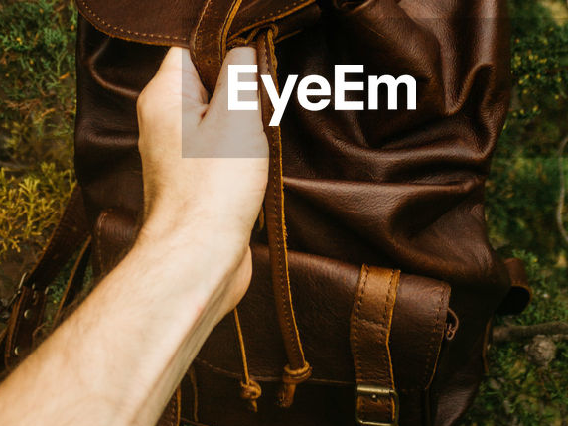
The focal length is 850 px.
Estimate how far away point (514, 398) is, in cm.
70.8
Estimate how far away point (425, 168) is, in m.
0.540
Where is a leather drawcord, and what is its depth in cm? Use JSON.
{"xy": [277, 237], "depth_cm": 49.3}
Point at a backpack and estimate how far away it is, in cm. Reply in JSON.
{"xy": [342, 173], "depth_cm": 53.7}
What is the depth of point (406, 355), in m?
0.513
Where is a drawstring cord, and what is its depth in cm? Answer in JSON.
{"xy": [247, 378], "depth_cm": 53.7}
